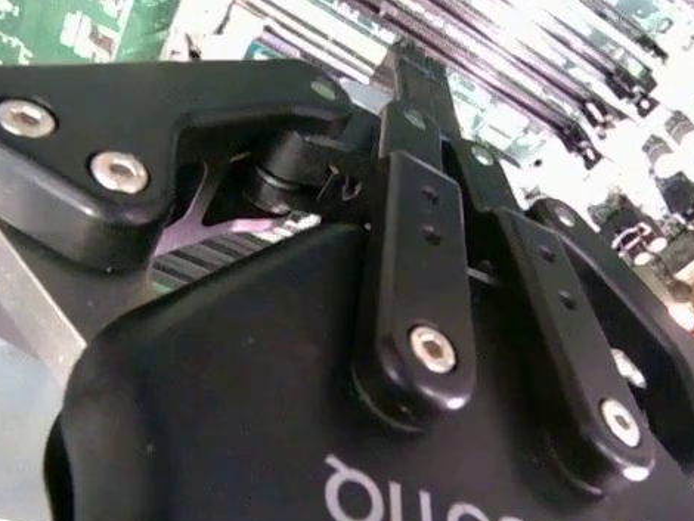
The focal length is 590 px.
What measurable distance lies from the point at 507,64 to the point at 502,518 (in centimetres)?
14.7

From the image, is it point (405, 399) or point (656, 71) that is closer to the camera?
point (405, 399)

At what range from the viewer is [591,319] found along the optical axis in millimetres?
83

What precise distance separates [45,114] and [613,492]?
3.23 inches

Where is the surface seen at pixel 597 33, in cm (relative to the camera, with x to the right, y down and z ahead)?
(7.1, -6.5, 17.0)

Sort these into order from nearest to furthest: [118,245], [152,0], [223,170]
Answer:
[118,245]
[223,170]
[152,0]

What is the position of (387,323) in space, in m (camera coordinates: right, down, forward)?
(0.004, 0.007, 0.064)

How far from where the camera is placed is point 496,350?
3.10 inches

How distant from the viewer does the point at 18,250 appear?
7.1 cm

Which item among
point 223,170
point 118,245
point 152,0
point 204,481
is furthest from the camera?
point 152,0

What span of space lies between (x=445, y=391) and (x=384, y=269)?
0.018 meters

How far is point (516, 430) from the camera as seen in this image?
0.069m

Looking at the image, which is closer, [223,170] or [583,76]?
[223,170]

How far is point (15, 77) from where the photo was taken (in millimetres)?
75

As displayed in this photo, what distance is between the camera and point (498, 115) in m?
0.187

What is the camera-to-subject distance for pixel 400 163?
0.093 m

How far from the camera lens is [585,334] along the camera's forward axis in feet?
0.259

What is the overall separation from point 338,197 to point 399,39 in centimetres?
8.3

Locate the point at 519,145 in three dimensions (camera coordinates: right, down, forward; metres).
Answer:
(0.056, -0.037, 0.194)

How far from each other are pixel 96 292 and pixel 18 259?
1.0 centimetres

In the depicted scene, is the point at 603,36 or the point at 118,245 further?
the point at 603,36

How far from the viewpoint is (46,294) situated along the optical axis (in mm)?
69
